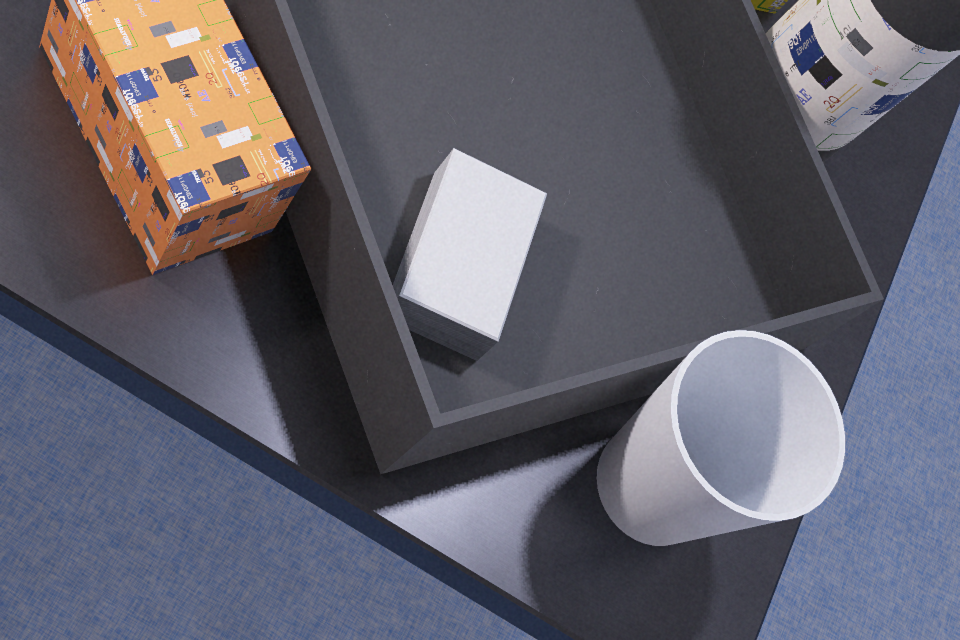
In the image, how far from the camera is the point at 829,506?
1762 millimetres

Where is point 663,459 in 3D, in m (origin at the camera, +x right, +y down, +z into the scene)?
(0.082, 0.063, 0.727)

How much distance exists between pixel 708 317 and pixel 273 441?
252 mm

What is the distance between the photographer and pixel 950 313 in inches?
75.65

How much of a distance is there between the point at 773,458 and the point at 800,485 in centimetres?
3.2

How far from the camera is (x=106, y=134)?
74.7 centimetres

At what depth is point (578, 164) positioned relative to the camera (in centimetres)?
87.1

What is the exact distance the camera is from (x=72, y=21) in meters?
0.731

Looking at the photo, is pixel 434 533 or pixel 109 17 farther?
pixel 434 533

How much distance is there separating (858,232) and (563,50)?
0.200 meters

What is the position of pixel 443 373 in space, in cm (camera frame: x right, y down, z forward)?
(-1.8, 2.6, 79.7)

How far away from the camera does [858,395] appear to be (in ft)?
6.002

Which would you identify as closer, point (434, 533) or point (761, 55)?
point (434, 533)

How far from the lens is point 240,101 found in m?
0.729

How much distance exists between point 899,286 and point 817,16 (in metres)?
1.136

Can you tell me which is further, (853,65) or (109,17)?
(853,65)

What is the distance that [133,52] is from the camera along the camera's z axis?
71.8 cm
